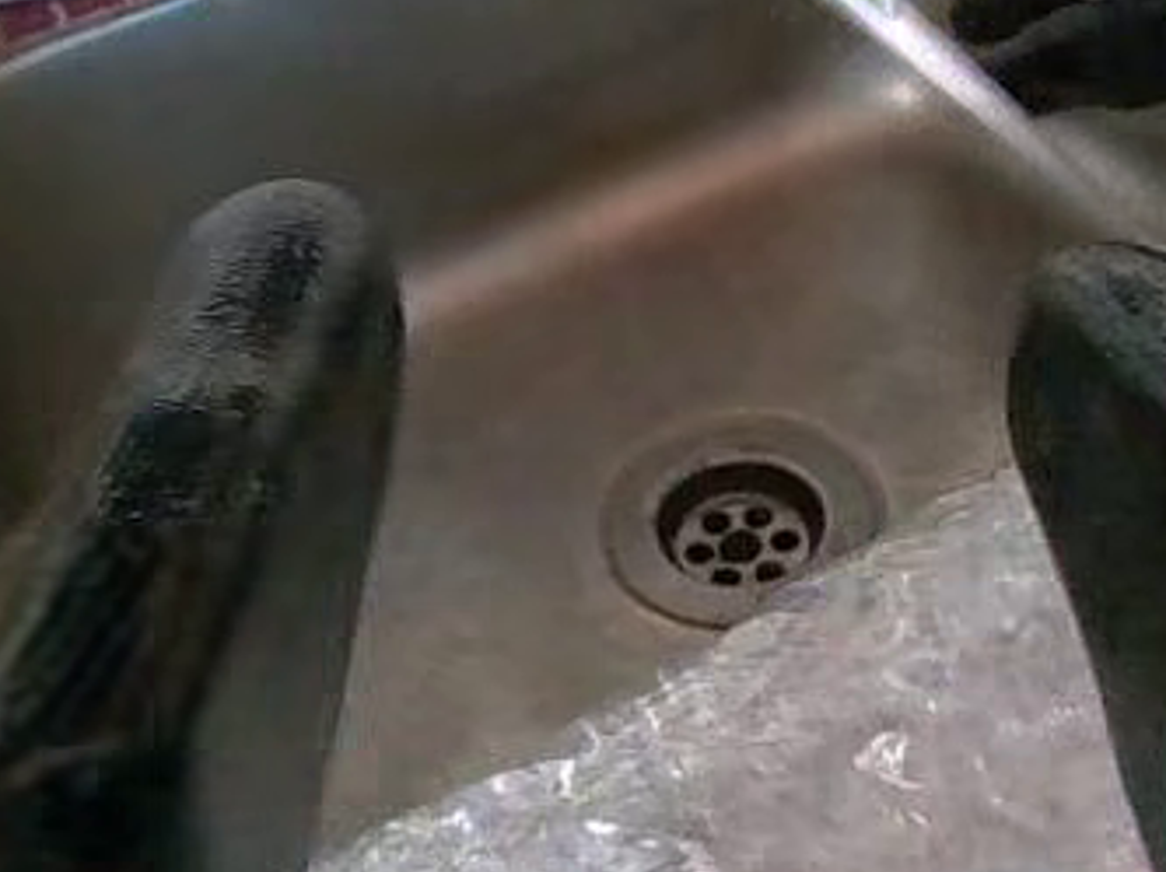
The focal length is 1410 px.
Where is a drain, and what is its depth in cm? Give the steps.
Pixel: (737, 506)
Edge pixels: (620, 579), (834, 446)
Apparent size = sqrt((834 - 620)^2 + (579 - 446)^2) = 252 px
Real size ≈ 8.3 cm
Distance = focal length * real size / apparent size = 1410 * 8.3 / 252 = 46.4 cm
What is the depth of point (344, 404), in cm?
8.1
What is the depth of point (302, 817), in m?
0.08
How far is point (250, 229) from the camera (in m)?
0.09
